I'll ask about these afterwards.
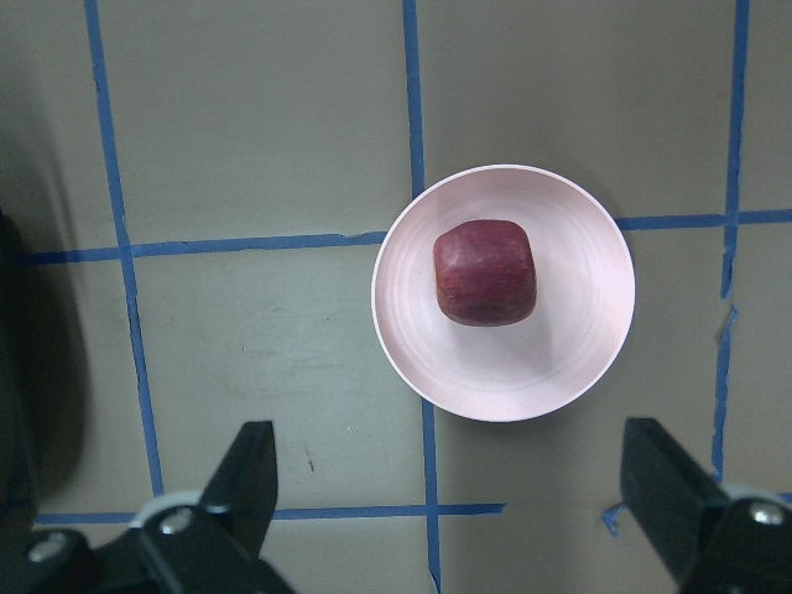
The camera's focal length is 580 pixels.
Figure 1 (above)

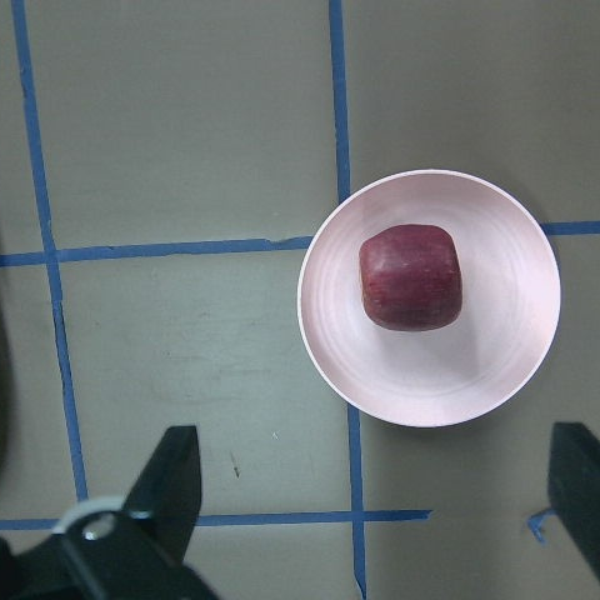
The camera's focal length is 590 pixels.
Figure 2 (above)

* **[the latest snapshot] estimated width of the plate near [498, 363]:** 19.7 cm
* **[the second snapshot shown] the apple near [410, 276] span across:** 6.5 cm
